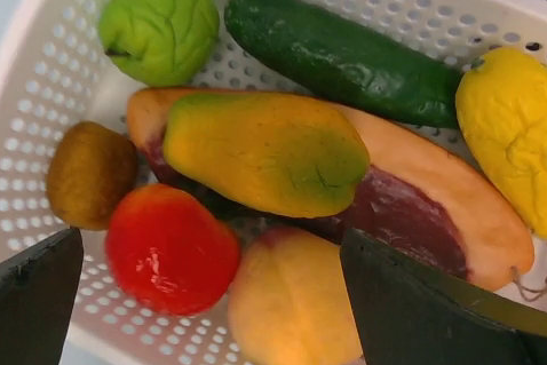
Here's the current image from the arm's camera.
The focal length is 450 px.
1. Test item: indicate whether the green fruit @ (x=160, y=23) is located left or right of the gripper. Return JSON.
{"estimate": "left"}
2. Relative to my fingertips, how far to the side is the brown kiwi @ (x=89, y=174)? Answer in inches. Return JSON. Positive means left.
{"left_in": 2.9}
3. Say whether the cucumber @ (x=341, y=55) is left of the gripper. Return JSON.
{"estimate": false}
4. how much do we shift the wrist sideways to center the fingers on the yellow lemon @ (x=518, y=137)
Answer in inches. Return JSON. Positive means left.
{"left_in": -6.2}
5. Left or right of the claw is the mango @ (x=267, y=151)? Return JSON.
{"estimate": "right"}
6. Side offset from my fingertips to the red tomato @ (x=169, y=248)? Answer in inches. Return JSON. Positive means left.
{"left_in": 0.9}
7. Distance of the cucumber @ (x=341, y=55) from the lens? Answer in inches. Return JSON.
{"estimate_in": 9.8}
